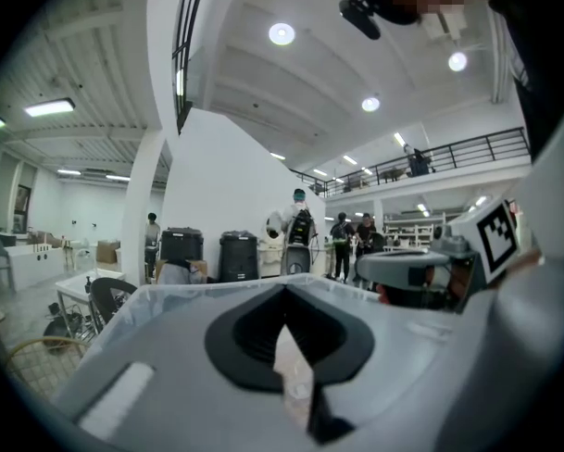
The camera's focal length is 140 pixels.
Q: What distance is the spot at column 271, row 254 from the camera at? Round it. Tell me briefly.
A: 9 ft.
Q: Now determine: the spot at column 308, row 166 or the spot at column 332, row 129, which is farther from the camera? Tell me briefly.
A: Probably the spot at column 308, row 166.
Q: Estimate the real-world distance between the spot at column 181, row 231 and the spot at column 271, row 254. Round it. Tell me briefly.
A: Just about 5 ft.
Q: Assess if the spot at column 230, row 150 is at a larger distance from the camera than the spot at column 181, row 231.
A: Yes
Q: Has the spot at column 200, row 124 got more than 12 ft of space between it and the camera?
A: No
Q: What depth does the camera see the spot at column 287, row 185 at? Round it. Tell me briefly.
A: Somewhere near 11 ft.
